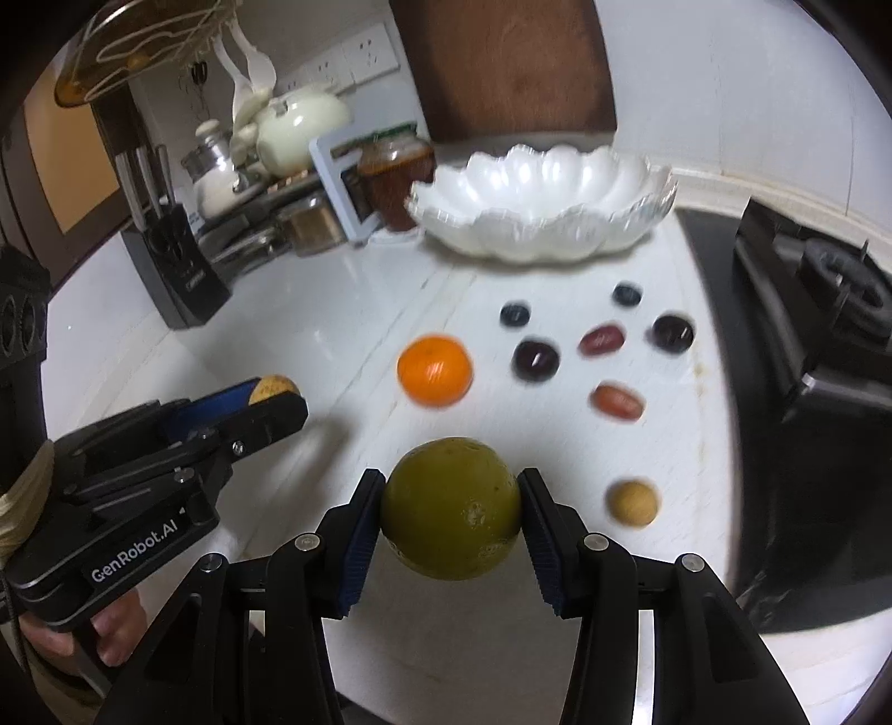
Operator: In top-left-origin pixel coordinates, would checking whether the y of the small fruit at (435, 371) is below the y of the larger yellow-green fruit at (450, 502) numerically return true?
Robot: Yes.
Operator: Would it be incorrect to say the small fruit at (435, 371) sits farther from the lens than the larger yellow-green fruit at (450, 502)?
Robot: No.
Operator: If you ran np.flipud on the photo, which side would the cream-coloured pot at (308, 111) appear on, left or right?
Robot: Left.
